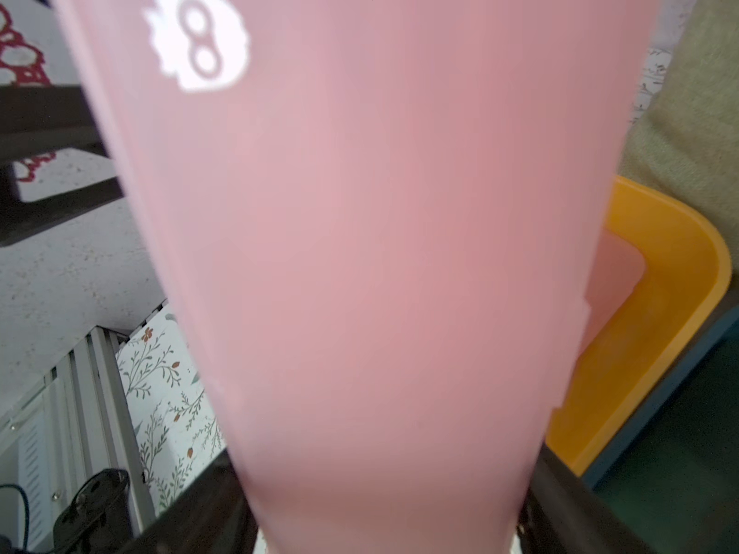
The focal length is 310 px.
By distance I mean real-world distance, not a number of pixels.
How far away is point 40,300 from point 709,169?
0.70m

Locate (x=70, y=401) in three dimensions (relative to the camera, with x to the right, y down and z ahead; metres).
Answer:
(-0.385, 0.150, 0.424)

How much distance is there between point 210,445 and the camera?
323 millimetres

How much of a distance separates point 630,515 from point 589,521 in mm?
161

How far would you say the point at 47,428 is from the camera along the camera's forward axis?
414 mm

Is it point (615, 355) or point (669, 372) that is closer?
point (669, 372)

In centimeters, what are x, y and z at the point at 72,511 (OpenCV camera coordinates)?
(-29.5, 21.8, 32.9)

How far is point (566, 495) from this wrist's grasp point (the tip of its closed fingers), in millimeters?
48

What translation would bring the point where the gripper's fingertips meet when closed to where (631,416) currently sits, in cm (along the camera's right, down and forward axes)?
(14.4, 2.5, 7.4)

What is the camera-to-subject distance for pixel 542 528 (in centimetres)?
7.3

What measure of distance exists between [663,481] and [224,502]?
22.7 cm

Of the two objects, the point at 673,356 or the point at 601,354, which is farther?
the point at 601,354

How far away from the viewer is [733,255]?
20.2 centimetres

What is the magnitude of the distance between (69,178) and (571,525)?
53.1cm

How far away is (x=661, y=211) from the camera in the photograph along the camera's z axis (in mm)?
212

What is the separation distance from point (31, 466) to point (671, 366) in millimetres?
639

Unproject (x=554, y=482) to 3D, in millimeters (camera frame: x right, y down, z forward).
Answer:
(45, 46, 73)

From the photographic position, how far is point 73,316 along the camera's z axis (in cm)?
45.7

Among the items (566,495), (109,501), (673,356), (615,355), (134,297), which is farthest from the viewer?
(134,297)

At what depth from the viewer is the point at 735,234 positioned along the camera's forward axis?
0.636ft

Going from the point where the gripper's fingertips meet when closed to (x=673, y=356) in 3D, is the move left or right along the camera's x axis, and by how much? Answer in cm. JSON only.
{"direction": "right", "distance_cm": 16.8}

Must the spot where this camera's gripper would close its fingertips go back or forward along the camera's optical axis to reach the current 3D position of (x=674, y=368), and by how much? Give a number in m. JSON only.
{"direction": "forward", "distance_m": 0.075}

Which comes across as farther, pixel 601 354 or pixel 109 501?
pixel 109 501

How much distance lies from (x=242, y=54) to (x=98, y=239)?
0.51 metres

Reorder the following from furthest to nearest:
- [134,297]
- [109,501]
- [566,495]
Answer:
1. [134,297]
2. [109,501]
3. [566,495]

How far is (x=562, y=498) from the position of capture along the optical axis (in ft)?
0.23

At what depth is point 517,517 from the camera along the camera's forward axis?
0.08 meters
